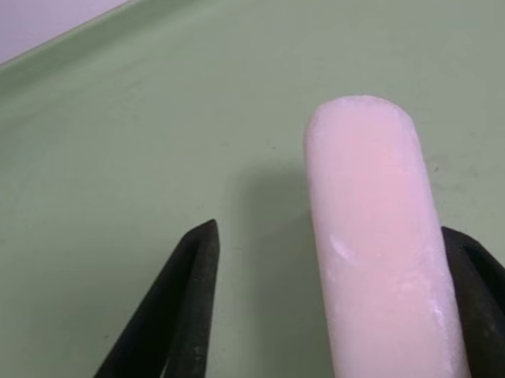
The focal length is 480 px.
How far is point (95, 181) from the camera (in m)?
0.180
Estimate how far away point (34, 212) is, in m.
0.178
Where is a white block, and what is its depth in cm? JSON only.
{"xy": [392, 295], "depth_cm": 9.5}
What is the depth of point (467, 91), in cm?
17.4
